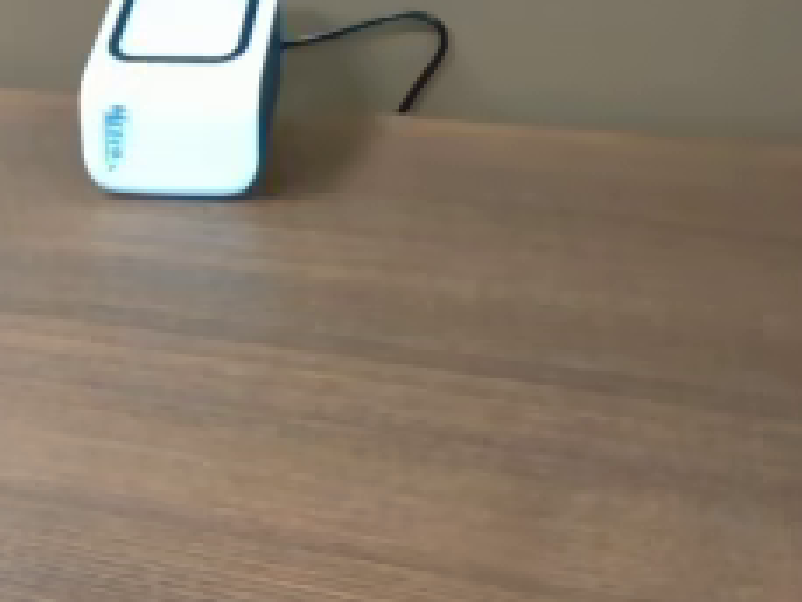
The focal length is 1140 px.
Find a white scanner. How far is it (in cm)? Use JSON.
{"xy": [180, 78], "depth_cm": 54.7}
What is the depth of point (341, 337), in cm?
44.7
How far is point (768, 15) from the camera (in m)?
0.587
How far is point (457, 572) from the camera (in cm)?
33.5
